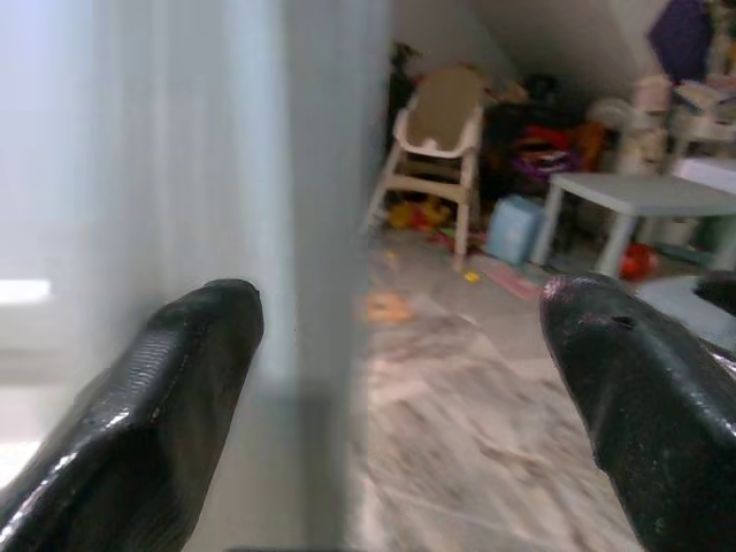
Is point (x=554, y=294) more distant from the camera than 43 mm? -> Yep
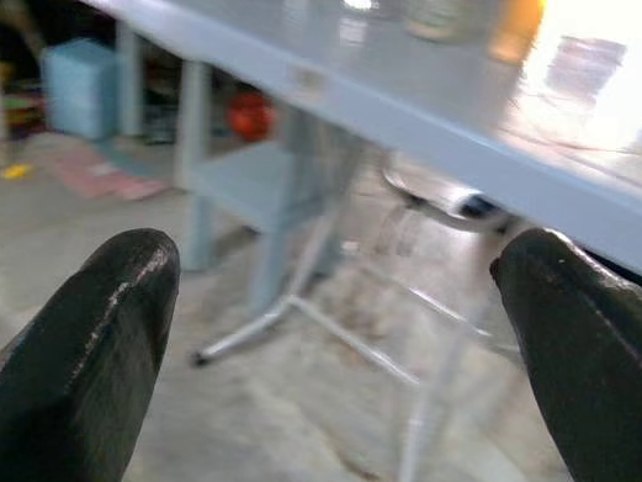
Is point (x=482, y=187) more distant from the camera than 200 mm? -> Yep
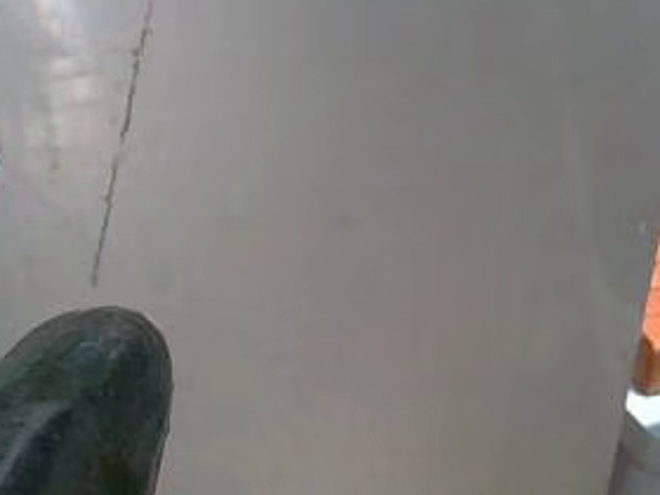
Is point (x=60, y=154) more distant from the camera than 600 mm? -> Nope
